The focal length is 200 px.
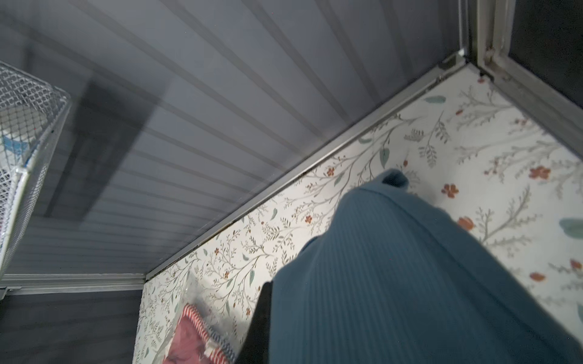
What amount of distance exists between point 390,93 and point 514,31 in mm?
141

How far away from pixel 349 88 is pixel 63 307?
40.64 inches

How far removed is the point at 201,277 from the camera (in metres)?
0.56

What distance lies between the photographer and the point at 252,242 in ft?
1.52

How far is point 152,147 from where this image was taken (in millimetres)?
340

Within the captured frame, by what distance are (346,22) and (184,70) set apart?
203 millimetres

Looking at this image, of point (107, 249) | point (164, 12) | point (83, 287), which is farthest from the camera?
point (83, 287)

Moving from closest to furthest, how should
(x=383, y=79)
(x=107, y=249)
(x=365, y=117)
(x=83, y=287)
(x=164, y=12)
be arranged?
(x=164, y=12) → (x=383, y=79) → (x=365, y=117) → (x=107, y=249) → (x=83, y=287)

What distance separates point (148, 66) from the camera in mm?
244

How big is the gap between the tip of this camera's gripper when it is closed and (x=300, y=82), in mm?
266

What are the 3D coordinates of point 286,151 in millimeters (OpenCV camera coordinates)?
(7, -50, 402)

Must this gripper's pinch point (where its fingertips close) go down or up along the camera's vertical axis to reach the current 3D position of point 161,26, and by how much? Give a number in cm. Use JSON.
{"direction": "up", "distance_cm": 20.2}

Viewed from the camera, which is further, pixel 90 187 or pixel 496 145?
pixel 90 187

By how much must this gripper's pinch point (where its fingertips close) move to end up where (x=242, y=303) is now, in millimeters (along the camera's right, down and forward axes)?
(-86, 196, 337)

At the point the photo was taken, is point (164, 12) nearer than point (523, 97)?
Yes

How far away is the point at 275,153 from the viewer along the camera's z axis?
0.40 m

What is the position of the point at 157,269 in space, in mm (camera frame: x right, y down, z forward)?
(-479, 325, 782)

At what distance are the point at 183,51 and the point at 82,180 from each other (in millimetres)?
313

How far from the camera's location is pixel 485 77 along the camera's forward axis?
26.5 centimetres

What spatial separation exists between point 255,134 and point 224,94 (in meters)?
0.08

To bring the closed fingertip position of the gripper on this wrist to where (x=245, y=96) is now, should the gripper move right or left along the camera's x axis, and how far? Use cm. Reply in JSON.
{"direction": "left", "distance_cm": 5.4}

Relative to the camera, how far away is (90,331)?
26.89 inches

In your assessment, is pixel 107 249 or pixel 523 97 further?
pixel 107 249

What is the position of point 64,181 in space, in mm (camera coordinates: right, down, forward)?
(-390, 6, 364)

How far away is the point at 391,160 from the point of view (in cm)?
31.1

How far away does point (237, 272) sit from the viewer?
1.533 feet

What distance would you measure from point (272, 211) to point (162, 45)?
0.32m
